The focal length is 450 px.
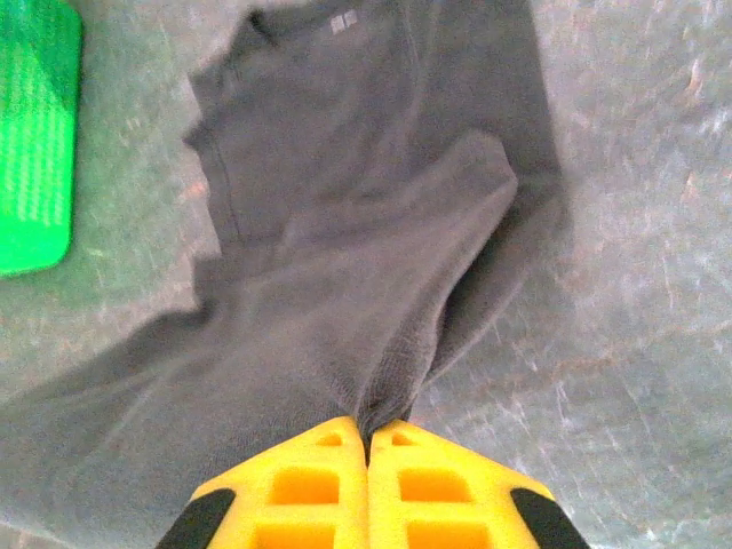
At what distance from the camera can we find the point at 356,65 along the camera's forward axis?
316 mm

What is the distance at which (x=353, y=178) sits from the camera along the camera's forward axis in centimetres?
30.7

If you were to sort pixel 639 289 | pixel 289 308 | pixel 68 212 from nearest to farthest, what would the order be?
pixel 639 289 < pixel 289 308 < pixel 68 212

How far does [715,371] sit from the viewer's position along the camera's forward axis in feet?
0.675

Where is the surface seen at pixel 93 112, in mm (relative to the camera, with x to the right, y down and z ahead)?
(-306, -174, 488)

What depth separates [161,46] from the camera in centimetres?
44.0

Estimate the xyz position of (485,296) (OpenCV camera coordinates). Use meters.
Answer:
(0.062, 0.014, 0.243)

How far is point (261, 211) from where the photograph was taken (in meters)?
0.344

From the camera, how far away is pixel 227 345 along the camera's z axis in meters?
0.309

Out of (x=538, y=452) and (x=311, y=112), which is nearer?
(x=538, y=452)

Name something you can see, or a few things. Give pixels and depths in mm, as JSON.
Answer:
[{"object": "shirt", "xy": [344, 229], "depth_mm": 301}]

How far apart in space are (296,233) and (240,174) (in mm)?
81

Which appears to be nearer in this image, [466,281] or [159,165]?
[466,281]

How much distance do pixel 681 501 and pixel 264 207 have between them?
30.7 cm

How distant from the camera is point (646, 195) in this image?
0.227 meters

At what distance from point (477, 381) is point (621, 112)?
166 millimetres

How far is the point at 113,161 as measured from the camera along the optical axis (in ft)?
1.507

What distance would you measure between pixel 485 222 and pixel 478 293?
1.51 inches
